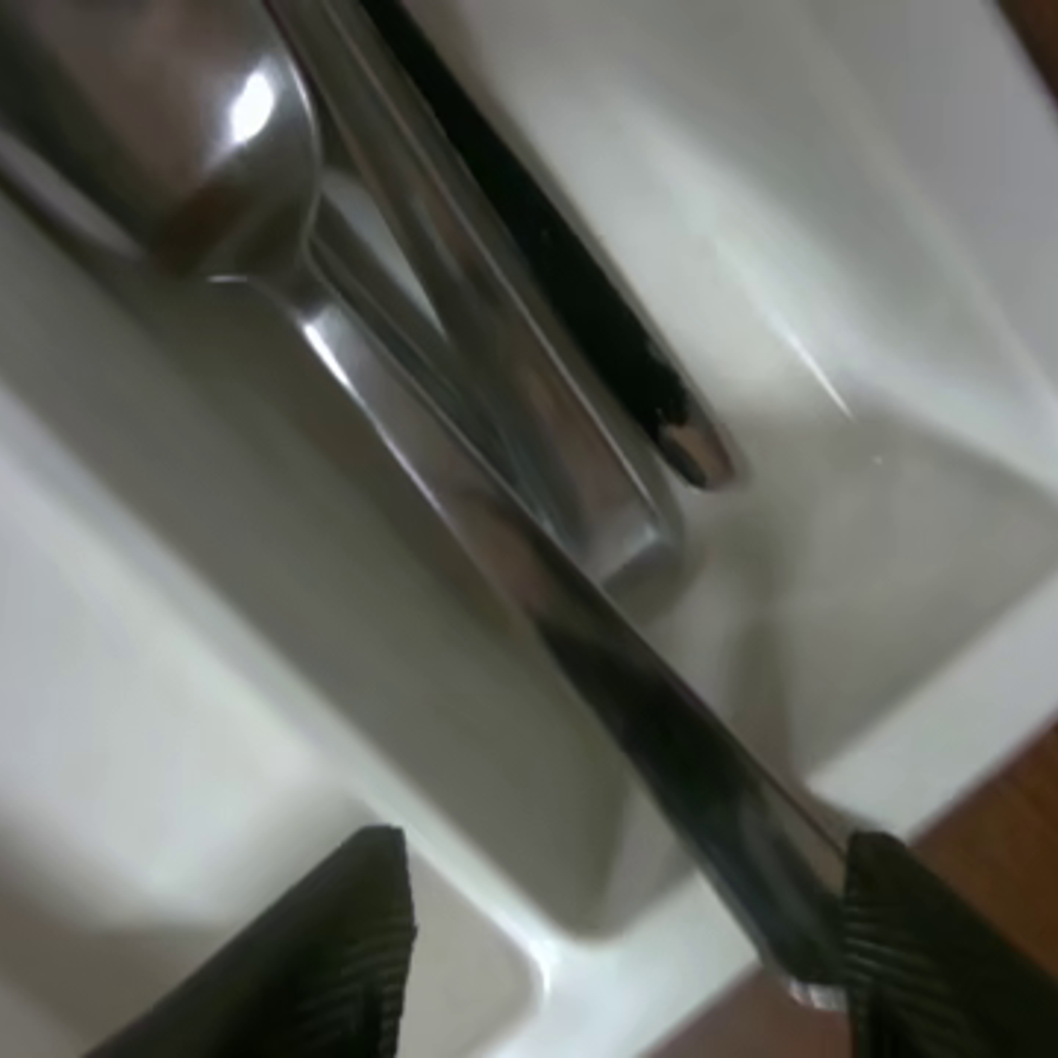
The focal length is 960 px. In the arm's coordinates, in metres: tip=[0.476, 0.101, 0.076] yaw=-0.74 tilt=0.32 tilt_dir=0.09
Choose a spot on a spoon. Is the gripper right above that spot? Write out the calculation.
Spoon: at (130, 101)
Where the gripper would land: (519, 636)
Error right in the picture ≈ -0.051 m
Error up in the picture ≈ 0.082 m
Picture right, in the arm's axes = (cos(yaw), sin(yaw)) = (cos(-0.74), sin(-0.74)) = (0.738, -0.674)
Picture up, in the arm's axes = (-sin(yaw), cos(yaw)) = (0.674, 0.738)
Move = error right × picture right + error up × picture up = -0.051 × (0.738, -0.674) + 0.082 × (0.674, 0.738) = (0.018, 0.095) m
New position = tip + move = (0.476, 0.101) + (0.018, 0.095) = (0.494, 0.196) m
Distance to move = √(0.018² + 0.095²) = 0.097 m
Lined up (within 0.02 m)? 0.097 ≥ 0.02, so no
